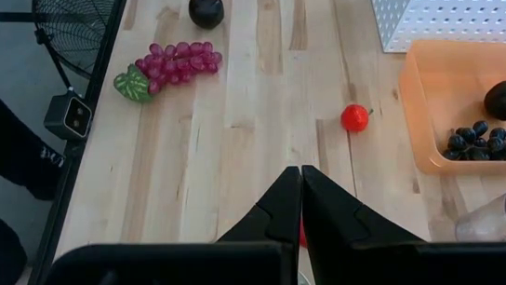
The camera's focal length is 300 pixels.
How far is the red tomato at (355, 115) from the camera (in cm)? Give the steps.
Real span ≈ 3.7 cm
Endpoints: (355, 104), (355, 131)
Span in pixels = 131 − 104 = 27 px
Depth = focal length × real span ÷ span in pixels = 300 × 3.7 ÷ 27 = 41.1 cm
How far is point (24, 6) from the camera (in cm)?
165.6
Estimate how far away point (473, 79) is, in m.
0.481
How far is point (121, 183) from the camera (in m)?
0.388
